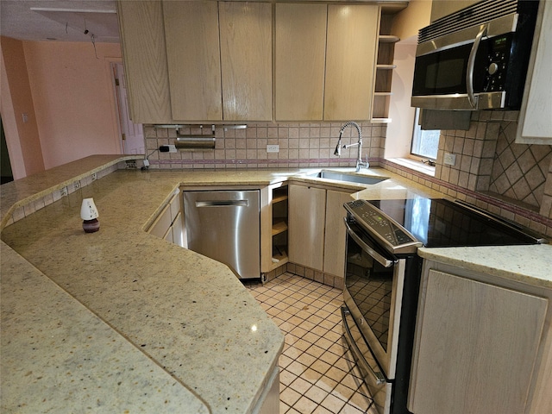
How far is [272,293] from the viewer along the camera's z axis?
110 inches

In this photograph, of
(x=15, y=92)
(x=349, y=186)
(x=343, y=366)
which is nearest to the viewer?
(x=343, y=366)

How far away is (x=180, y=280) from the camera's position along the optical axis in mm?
1091

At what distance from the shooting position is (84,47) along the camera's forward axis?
17.0 ft

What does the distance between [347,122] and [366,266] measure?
152cm

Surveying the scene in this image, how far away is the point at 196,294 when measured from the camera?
39.6 inches

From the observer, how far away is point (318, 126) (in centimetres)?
316

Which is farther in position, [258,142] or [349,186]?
[258,142]

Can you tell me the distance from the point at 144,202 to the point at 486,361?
6.10 feet

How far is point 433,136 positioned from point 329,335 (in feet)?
5.79

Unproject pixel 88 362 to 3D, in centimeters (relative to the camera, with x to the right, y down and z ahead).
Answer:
(-37, 30, 67)

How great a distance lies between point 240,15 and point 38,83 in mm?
4258

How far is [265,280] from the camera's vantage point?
2977 mm

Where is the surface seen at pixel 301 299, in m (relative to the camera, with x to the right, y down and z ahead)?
(0.20, 0.73, 2.69)

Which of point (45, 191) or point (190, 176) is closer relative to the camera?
point (45, 191)

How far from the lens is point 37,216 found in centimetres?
173

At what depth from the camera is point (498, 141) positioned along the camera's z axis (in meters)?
1.92

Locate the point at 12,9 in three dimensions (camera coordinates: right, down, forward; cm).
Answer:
(-240, -180, 312)

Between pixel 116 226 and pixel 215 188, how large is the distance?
1.13m

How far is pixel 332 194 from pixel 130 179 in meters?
1.59

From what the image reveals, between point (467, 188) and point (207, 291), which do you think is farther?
point (467, 188)

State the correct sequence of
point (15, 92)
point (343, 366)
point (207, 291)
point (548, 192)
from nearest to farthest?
point (207, 291), point (548, 192), point (343, 366), point (15, 92)

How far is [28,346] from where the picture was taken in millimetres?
711
